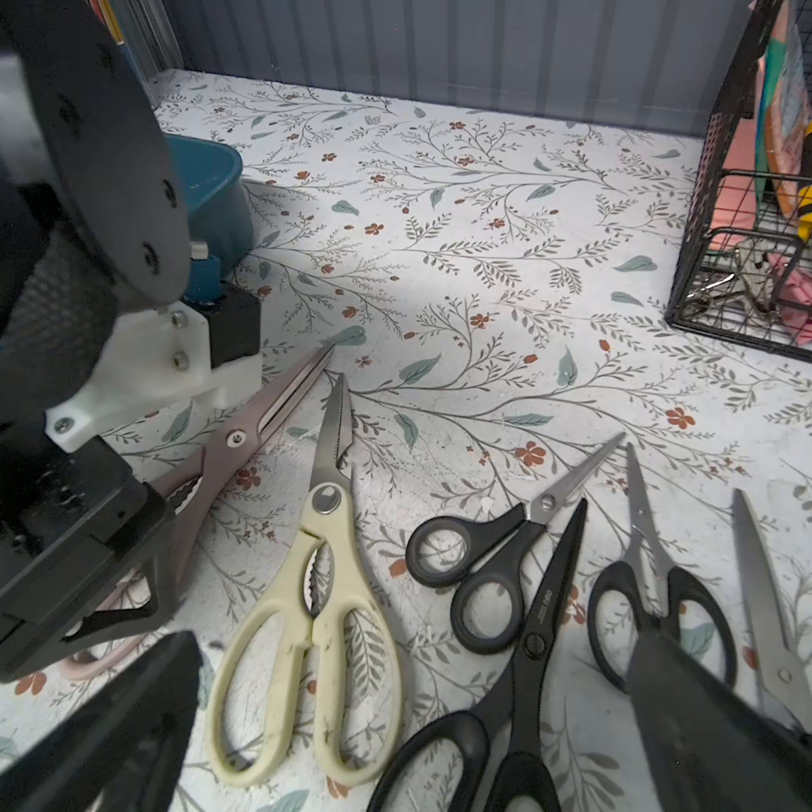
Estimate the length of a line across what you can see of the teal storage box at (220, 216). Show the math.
Actual size ≈ 10.8 cm
Opposite edges: (202, 140), (233, 268)
Size in the image = sqrt((233 - 202)^2 + (268 - 140)^2) = 132 px
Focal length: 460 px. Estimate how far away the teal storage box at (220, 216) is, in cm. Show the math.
Depth = focal length * actual size / size in the image = 460 * 10.8 / 132 = 37.6 cm
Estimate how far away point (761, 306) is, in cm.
29.2
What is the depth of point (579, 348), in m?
0.304
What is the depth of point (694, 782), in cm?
8.0
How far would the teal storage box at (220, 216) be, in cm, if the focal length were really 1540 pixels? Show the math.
Depth = focal length * actual size / size in the image = 1540 * 10.8 / 132 = 126.0 cm
